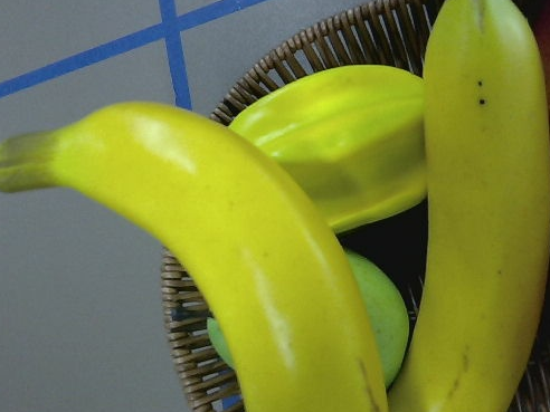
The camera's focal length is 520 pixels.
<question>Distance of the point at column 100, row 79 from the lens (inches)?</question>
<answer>Approx. 12.5 inches.</answer>
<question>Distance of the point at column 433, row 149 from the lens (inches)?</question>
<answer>Approx. 6.6 inches.</answer>
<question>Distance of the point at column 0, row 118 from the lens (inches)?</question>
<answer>Approx. 13.3 inches.</answer>
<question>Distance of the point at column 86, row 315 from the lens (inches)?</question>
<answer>Approx. 11.9 inches.</answer>
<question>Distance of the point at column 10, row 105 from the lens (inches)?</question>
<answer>Approx. 13.3 inches.</answer>
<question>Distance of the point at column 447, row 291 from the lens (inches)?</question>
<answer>Approx. 6.8 inches.</answer>
